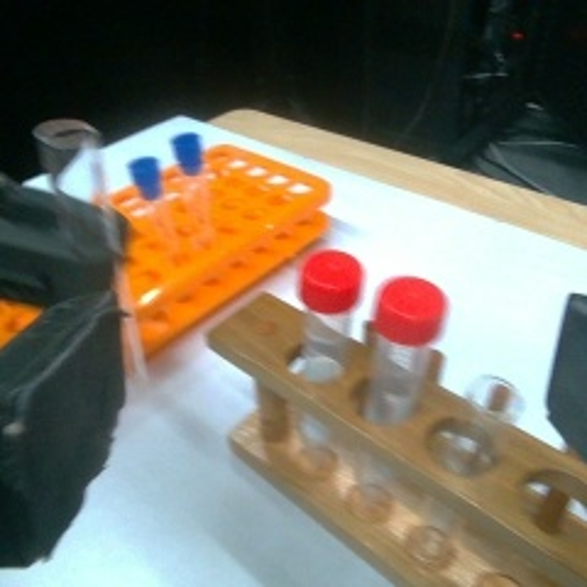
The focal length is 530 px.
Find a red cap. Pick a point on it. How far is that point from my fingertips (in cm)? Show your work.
Where the fingertips would meet: pixel (324, 333), depth ≈ 11.2 cm
Red cap: pixel (331, 270), depth ≈ 16.6 cm
Ahead = object depth − fingertip depth = 16.6 − 11.2 = 5.4 cm
Right of the fingertips ≈ 0.6 cm
Down from the fingertips ≈ -1.6 cm
Distance = √(ahead² + right² + down²) = √(5.4² + 0.6² + (-1.6)²) = 5.7 cm
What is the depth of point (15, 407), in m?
0.062
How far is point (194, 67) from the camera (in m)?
1.468
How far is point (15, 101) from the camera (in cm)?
106.9
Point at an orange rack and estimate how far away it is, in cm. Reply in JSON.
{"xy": [270, 199], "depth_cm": 37.4}
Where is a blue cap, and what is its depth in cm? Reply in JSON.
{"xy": [187, 140], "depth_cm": 28.8}
